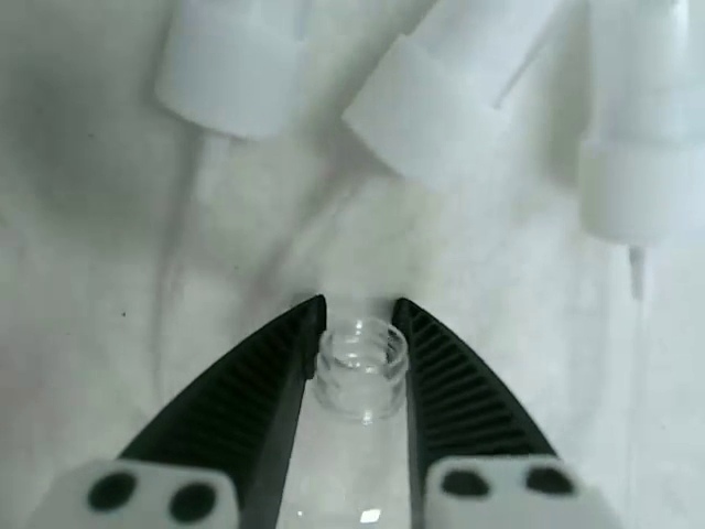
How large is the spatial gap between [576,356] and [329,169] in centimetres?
8.3

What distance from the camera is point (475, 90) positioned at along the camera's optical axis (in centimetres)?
9.6

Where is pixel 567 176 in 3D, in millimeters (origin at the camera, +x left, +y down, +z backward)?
(-47, -20, -114)

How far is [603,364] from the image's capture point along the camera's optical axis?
0.446ft

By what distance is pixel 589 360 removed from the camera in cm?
13.6

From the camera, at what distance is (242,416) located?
9.4 centimetres

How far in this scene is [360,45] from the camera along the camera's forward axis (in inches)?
4.10

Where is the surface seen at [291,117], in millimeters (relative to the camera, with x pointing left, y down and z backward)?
(16, -33, -111)

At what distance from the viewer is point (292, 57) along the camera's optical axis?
0.102 m

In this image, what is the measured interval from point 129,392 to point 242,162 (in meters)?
0.082

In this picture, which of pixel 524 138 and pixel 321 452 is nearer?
pixel 524 138

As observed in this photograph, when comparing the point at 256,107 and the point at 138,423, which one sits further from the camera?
the point at 138,423

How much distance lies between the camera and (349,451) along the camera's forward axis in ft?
0.518

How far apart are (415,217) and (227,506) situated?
75 mm

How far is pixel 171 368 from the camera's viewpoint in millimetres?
145

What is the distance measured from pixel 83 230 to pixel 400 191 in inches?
3.19

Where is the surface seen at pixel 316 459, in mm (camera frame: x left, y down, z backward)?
(14, 62, -160)

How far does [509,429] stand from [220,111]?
0.086 m

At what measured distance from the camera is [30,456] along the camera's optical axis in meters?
0.164

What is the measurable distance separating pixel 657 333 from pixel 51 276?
161 mm
